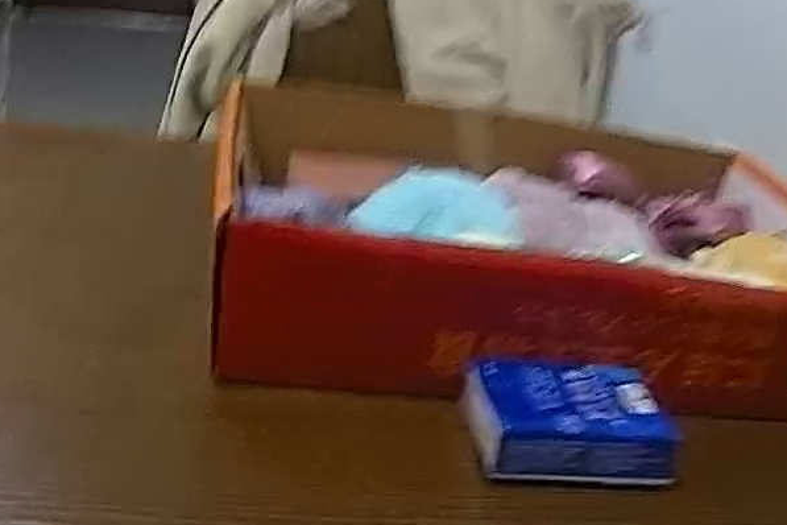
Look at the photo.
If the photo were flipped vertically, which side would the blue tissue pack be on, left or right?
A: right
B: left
A
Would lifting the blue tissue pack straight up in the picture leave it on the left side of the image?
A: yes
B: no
B
